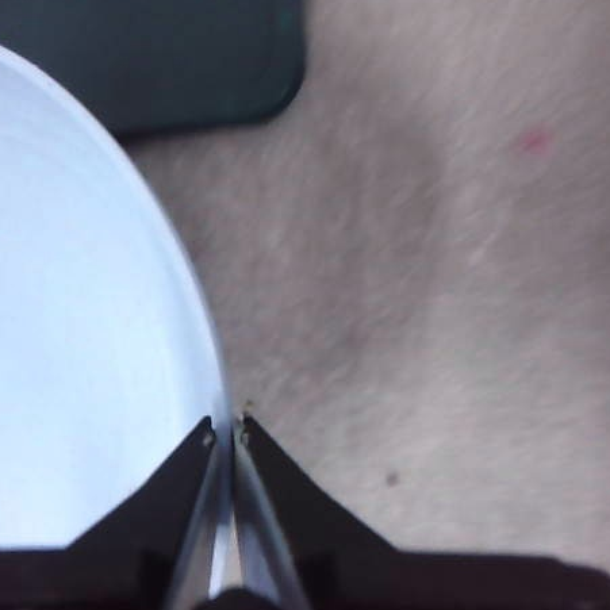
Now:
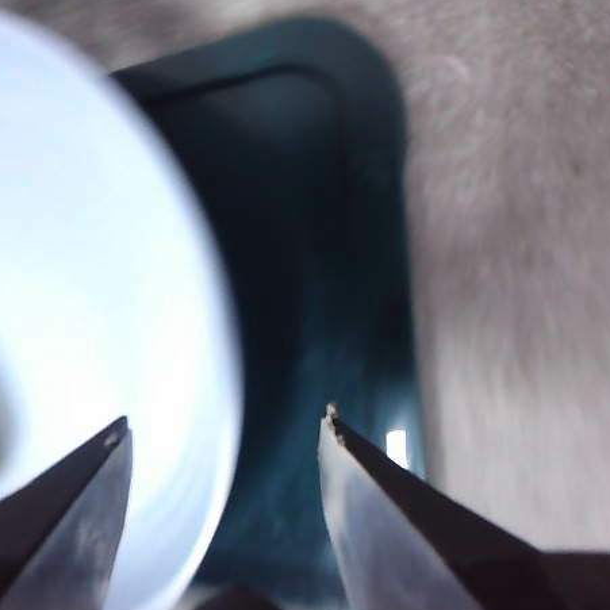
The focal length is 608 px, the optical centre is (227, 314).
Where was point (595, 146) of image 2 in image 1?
out of view
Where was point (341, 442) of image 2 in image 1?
on the gripper
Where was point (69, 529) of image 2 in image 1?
on the gripper
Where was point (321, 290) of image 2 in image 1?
out of view
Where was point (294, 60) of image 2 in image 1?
out of view
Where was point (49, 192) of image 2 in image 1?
out of view
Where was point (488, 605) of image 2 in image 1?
on the gripper
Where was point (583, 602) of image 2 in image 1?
on the gripper
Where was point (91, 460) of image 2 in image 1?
on the gripper
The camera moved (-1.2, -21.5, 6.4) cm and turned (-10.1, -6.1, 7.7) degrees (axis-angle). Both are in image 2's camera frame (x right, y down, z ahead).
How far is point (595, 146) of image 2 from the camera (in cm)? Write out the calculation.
In image 1: out of view, so can't triangulate
Estimated depth ≈ 13.3 cm
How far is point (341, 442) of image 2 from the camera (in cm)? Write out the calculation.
In image 1: it moves with the camera, so can't triangulate
Estimated depth ≈ 11.5 cm
